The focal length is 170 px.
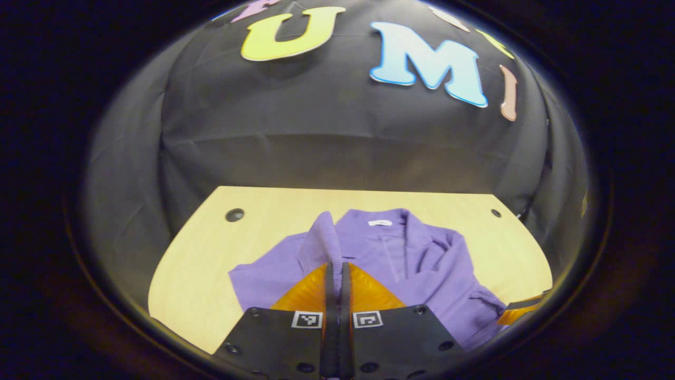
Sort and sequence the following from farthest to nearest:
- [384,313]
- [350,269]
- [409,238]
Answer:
[409,238]
[350,269]
[384,313]

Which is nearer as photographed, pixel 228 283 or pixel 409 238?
pixel 228 283

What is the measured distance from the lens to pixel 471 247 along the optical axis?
11.93 inches

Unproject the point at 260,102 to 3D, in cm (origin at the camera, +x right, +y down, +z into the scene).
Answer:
(-22.7, -31.4, 39.4)

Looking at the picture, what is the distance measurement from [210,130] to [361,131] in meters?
0.530

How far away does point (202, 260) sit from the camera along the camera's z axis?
245 mm

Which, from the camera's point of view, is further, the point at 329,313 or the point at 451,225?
the point at 451,225

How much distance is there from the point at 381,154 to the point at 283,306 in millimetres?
486

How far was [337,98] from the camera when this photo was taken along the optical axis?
39.6 cm

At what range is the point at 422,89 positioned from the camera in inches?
13.50

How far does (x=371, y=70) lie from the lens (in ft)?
1.083

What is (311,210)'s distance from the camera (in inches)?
17.02

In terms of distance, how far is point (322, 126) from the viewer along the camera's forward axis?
0.439m

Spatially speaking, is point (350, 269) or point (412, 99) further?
point (412, 99)

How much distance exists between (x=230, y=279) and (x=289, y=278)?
119 millimetres

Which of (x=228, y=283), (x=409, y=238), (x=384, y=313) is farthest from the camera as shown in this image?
(x=409, y=238)

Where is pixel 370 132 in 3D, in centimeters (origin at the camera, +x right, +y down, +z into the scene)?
(9.7, -20.7, 45.3)

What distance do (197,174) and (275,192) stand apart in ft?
1.362

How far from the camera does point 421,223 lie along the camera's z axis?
1.138 feet

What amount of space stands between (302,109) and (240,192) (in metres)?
0.348

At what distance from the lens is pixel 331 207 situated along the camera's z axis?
1.465ft

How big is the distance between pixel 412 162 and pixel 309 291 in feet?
1.595

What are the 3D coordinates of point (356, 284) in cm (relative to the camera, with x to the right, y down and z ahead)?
(1.4, 7.3, 10.5)
